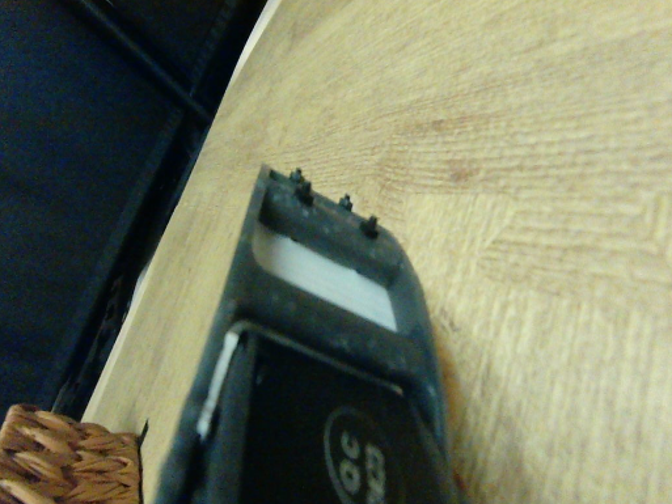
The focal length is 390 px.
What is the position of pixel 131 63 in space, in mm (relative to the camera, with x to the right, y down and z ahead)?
(-372, -338, 587)

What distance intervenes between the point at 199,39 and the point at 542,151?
2.424 feet

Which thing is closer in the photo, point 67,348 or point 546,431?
point 546,431

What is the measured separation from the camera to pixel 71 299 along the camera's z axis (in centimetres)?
57.2

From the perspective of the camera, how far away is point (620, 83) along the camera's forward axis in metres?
0.092

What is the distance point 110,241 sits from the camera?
607 millimetres

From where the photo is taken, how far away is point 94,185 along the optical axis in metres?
0.584

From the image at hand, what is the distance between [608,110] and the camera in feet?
0.300

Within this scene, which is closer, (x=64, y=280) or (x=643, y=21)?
(x=643, y=21)

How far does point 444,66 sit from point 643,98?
77 mm

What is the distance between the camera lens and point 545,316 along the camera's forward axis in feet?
0.277

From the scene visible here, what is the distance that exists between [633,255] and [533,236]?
0.062 ft

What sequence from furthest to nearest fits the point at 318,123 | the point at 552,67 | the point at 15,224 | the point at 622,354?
the point at 15,224
the point at 318,123
the point at 552,67
the point at 622,354

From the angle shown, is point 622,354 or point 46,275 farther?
point 46,275

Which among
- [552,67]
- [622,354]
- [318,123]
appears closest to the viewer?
[622,354]

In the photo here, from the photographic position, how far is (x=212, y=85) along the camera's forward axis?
0.677m

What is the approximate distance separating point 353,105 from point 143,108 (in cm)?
58.4

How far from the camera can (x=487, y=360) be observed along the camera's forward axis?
0.089m

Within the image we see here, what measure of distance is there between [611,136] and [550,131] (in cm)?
1.4

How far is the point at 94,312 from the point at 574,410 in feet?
2.274

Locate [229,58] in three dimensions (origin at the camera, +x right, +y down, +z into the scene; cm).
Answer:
(-21.9, -39.0, 68.5)

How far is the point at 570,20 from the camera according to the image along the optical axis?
109 mm

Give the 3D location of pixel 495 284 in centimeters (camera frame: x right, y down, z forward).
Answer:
(3.6, 0.7, 9.5)
